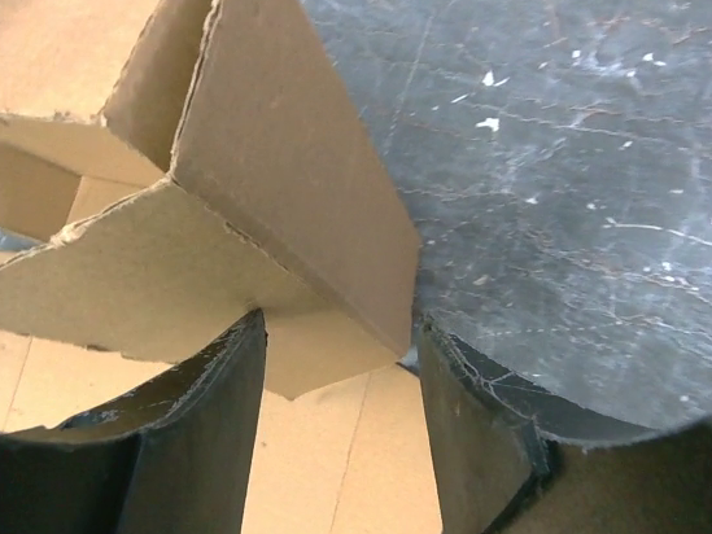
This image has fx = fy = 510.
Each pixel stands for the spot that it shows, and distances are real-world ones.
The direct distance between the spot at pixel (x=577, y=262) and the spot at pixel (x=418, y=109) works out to 4.5 inches.
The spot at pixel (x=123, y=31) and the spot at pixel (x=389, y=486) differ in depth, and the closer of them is the spot at pixel (x=123, y=31).
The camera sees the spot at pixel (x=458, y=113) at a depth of 10.4 inches.
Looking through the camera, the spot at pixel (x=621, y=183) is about 9.1 inches away.
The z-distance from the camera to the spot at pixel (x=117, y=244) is 4.5 inches.
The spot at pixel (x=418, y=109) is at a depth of 10.8 inches.
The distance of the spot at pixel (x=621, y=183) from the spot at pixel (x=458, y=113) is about 3.4 inches.
